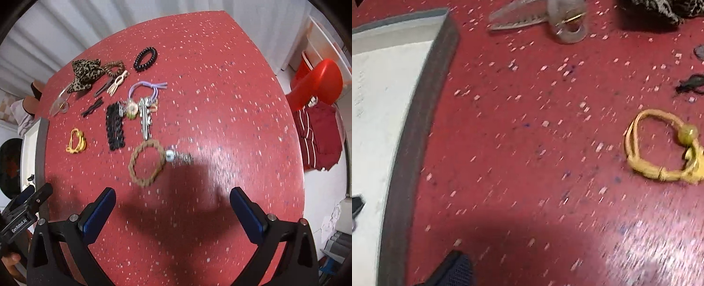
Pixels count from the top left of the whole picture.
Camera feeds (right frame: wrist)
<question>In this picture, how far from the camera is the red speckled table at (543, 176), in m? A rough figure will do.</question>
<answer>0.18 metres.</answer>
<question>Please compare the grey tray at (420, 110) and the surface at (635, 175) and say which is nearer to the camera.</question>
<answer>The surface at (635, 175).</answer>
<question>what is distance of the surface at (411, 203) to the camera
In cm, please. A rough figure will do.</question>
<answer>19 centimetres.</answer>
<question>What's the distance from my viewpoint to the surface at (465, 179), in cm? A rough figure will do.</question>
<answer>19 centimetres.</answer>
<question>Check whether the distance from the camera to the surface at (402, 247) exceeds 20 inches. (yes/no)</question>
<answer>No.</answer>
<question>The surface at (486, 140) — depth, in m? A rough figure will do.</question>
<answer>0.20 metres.</answer>
